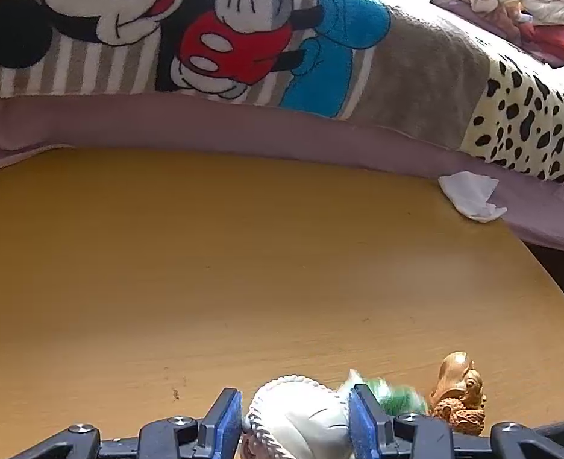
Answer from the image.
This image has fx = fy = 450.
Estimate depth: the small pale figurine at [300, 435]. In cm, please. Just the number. 12.6
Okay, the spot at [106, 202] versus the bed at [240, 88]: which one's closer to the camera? spot at [106, 202]
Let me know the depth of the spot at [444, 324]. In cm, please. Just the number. 34.5
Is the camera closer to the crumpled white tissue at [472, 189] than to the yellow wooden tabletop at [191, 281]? No
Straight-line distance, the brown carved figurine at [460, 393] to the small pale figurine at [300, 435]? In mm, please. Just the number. 161
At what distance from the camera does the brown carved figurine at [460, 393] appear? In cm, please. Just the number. 24.5
